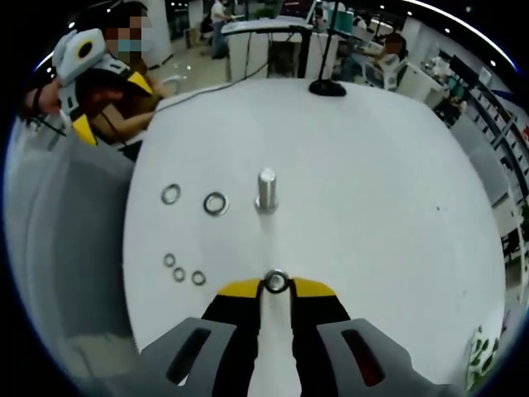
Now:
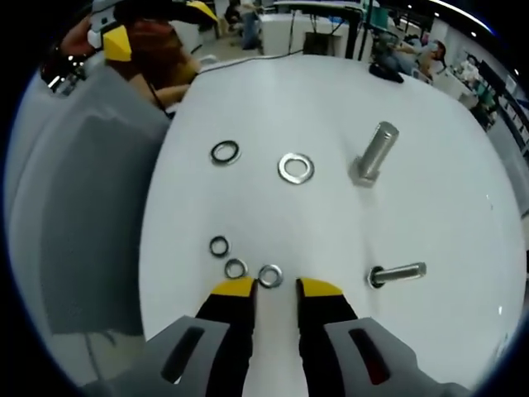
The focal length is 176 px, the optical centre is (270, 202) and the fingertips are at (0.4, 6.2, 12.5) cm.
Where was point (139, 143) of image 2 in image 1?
[113, 186]
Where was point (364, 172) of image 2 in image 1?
[265, 204]
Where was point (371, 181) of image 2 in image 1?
[272, 210]
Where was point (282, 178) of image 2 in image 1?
[207, 212]
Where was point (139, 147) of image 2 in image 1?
[113, 190]
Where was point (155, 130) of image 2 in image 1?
[124, 172]
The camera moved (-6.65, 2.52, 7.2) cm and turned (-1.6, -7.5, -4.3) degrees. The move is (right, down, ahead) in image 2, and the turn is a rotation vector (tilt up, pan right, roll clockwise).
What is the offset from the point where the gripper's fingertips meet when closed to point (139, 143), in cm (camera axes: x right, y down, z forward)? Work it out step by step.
In image 1: (113, 186)
Lens distortion: too large to triangulate
Depth: about 18.6 cm
Right of the camera: about -18.4 cm
Down from the camera: about -8.3 cm
Offset = (right, down, depth) - fingertips = (-18.4, -8.3, 18.6) - (0.4, 6.2, 12.5) = (-18.8, -14.5, 6.1) cm
Is that point where the fingertips would close? no
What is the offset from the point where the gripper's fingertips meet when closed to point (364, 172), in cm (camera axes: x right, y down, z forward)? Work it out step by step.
In image 1: (265, 204)
Lens distortion: too large to triangulate
Depth: about 14.7 cm
Right of the camera: about 8.9 cm
Down from the camera: about -2.9 cm
Offset = (right, down, depth) - fingertips = (8.9, -2.9, 14.7) - (0.4, 6.2, 12.5) = (8.5, -9.1, 2.2) cm
Is that point where the fingertips would close? no
